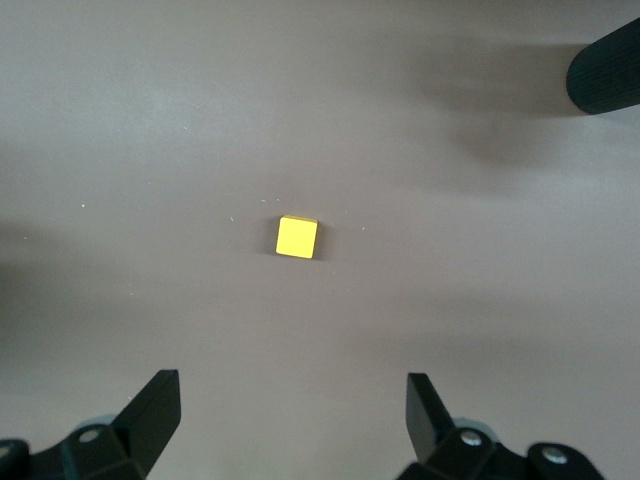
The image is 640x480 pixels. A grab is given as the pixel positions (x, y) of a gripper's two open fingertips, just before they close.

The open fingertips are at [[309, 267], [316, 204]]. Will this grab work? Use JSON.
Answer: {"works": true}

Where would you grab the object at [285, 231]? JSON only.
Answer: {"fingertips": [[273, 230], [322, 238]]}

